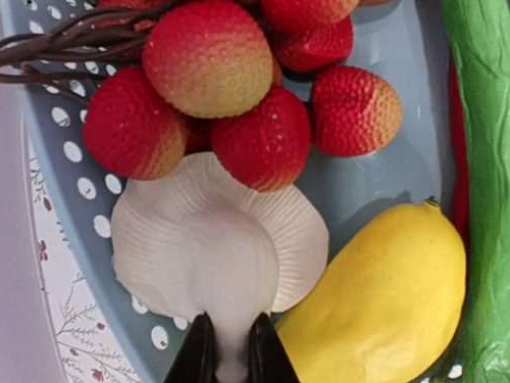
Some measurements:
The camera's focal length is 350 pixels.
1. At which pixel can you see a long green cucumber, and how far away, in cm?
x=489, y=145, 10cm
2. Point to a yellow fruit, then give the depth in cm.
x=387, y=298, 10cm
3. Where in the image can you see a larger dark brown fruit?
No larger dark brown fruit visible.
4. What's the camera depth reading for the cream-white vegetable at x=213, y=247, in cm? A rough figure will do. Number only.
10
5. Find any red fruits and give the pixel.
x=213, y=53
